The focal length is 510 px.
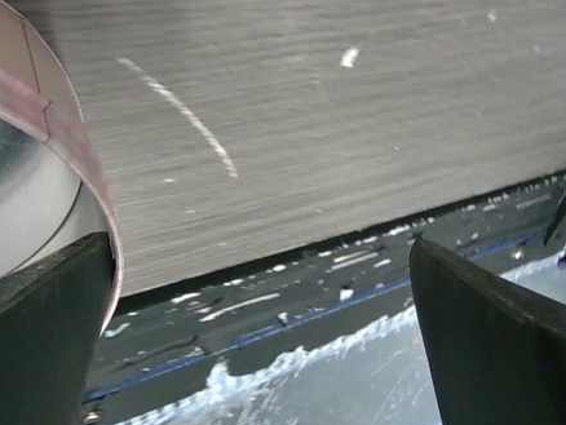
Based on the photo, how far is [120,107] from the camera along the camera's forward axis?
7.09 inches

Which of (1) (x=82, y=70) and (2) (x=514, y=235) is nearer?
(1) (x=82, y=70)

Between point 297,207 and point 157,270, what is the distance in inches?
3.07

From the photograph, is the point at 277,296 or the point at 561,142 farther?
the point at 561,142

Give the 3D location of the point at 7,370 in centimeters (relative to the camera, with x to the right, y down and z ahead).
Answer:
(-4.8, 2.8, 8.8)

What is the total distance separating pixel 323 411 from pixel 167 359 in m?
0.225

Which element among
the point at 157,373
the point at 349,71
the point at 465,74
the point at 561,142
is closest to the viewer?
the point at 349,71

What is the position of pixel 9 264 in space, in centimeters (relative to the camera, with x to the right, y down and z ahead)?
(-9.1, 1.7, 16.6)

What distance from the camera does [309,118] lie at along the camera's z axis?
0.227m

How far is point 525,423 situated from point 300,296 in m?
0.241

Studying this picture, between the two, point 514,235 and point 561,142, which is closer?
point 561,142

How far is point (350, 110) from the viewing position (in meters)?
0.236

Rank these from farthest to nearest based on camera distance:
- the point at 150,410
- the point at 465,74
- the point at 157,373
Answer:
the point at 150,410
the point at 157,373
the point at 465,74

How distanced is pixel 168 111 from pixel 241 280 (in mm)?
123

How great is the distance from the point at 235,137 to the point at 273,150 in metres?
0.022

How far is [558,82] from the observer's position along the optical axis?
0.993 ft

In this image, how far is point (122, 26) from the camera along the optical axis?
0.527 feet

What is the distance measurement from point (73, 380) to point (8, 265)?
67mm

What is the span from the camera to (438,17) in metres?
0.223

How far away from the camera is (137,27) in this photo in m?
0.163

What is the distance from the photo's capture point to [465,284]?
11.0cm

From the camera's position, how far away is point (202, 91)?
191 millimetres

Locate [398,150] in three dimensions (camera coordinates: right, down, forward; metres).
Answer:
(0.062, -0.034, 0.274)
